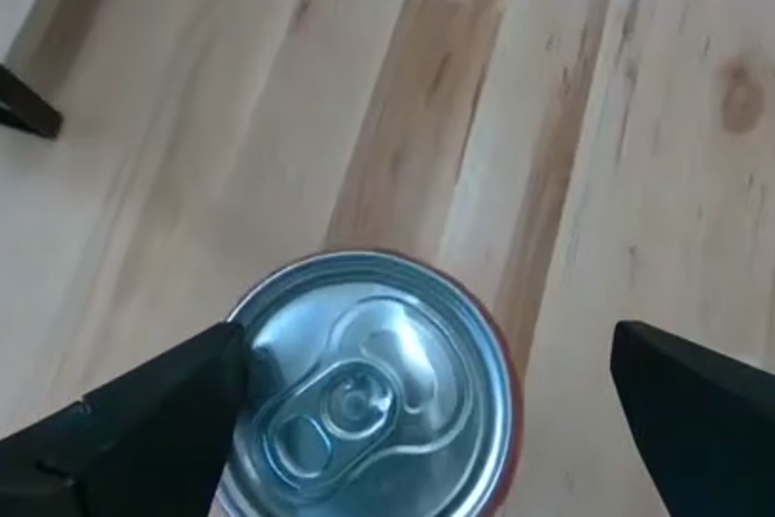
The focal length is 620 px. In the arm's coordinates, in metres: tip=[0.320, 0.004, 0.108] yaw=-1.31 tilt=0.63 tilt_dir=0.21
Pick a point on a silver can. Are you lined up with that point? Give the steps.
Silver can: pixel (366, 476)
Going straight down, the gripper lands at: (434, 352)
Gap right in the image ≈ -0.013 m
Gap up in the image ≈ -0.020 m
Image right, in the arm's axes = (cos(yaw), sin(yaw)) = (cos(-1.31), sin(-1.31)) = (0.258, -0.966)
Image up, in the arm's axes = (-sin(yaw), cos(yaw)) = (0.966, 0.258)
Move = gap right · image right + gap up · image up = -0.013 · (0.258, -0.966) + (-0.020) · (0.966, 0.258) = (-0.023, 0.007) m
New position = tip + move = (0.320, 0.004) + (-0.023, 0.007) = (0.297, 0.011) m
Distance to move = √((-0.023)² + 0.007²) = 0.024 m
Lined up (within 0.02 m)? 0.024 ≥ 0.02, so no
